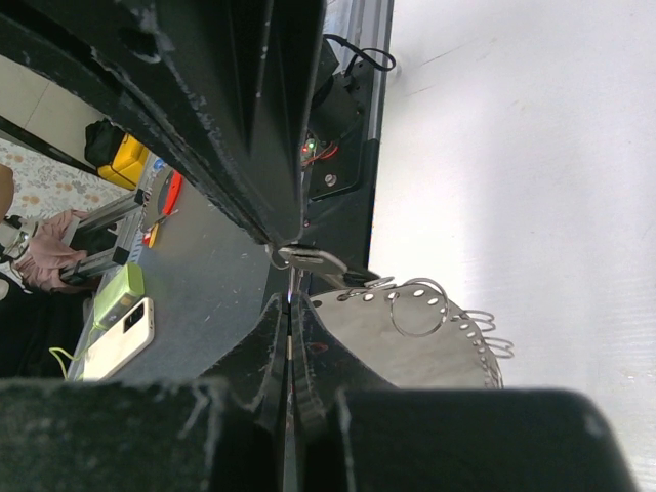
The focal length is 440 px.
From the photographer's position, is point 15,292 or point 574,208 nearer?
point 574,208

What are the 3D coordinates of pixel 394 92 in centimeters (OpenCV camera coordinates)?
(7.5, -17.8, 52.0)

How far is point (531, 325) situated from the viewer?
317 millimetres

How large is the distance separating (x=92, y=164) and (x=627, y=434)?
9.451ft

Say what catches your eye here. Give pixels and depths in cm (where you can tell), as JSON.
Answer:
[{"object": "key", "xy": [317, 259]}, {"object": "phone", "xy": [121, 339], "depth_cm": 64.2}]

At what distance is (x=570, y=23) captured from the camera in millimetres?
413

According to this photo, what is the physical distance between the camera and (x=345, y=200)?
486mm

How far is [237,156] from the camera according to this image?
0.111m

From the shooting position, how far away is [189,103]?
0.306 ft

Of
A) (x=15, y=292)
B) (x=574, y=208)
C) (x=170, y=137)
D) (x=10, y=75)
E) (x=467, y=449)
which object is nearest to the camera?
(x=467, y=449)

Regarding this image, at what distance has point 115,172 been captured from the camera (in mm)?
2491

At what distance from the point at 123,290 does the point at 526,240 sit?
57.4 cm

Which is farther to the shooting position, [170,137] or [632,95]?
[632,95]

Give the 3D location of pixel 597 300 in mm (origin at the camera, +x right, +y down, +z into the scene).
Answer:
(175, 36, 300)

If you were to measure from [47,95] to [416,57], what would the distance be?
2.700 metres

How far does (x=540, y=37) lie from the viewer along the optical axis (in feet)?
1.401

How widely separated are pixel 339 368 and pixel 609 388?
0.852 ft

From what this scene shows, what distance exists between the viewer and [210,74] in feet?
0.306
